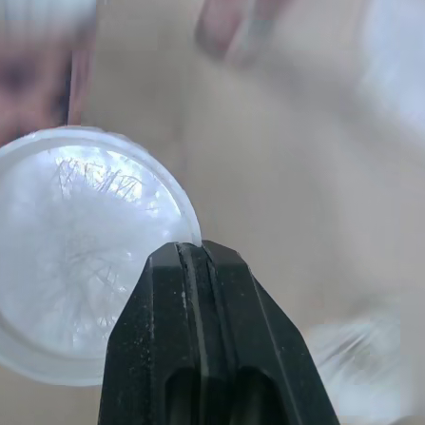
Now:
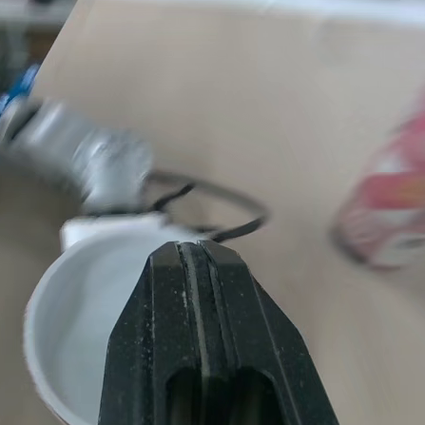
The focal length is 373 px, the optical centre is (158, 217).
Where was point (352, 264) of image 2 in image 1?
[213, 62]
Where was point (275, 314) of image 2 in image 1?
on the gripper
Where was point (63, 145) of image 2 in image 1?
out of view
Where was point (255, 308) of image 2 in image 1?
on the gripper
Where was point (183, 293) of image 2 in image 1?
on the gripper
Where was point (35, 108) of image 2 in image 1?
out of view
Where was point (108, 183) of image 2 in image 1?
out of view
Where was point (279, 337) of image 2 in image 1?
on the gripper
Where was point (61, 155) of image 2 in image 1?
out of view
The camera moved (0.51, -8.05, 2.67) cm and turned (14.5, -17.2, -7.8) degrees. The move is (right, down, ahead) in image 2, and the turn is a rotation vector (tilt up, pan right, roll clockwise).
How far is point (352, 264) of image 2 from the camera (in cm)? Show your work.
Match in image 1: (213, 62)
Lens distortion: small
Corrected for the turn = (213, 62) rotated by (-14.5, 17.2, 7.8) degrees = (344, 171)
Parallax in y = 171 - 264 = -93 px
Pixels from centre = 171 - 217 = -46 px
Depth = (focal length × move down - pixels from centre × move ahead) / parallax = (373 × (-8.05) - (-46) × 2.67) / (-93) = (-3002.65 - (-122.82)) / (-93) = -2879.83 / (-93) = 31.0 cm
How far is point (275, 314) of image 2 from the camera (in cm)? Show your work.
Match in image 1: it moves with the camera, so can't triangulate
Depth by eye ≈ 6.6 cm
